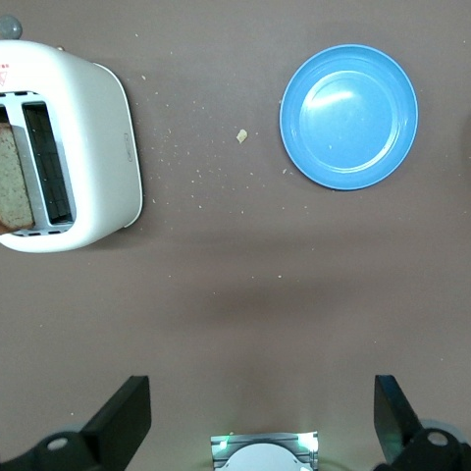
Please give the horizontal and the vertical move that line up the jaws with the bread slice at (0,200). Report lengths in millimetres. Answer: left 270, up 82
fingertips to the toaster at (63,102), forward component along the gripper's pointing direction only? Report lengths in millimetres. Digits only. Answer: 243
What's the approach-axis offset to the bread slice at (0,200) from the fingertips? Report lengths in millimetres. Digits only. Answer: 210
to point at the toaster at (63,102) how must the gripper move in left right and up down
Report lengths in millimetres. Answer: left 223, up 184
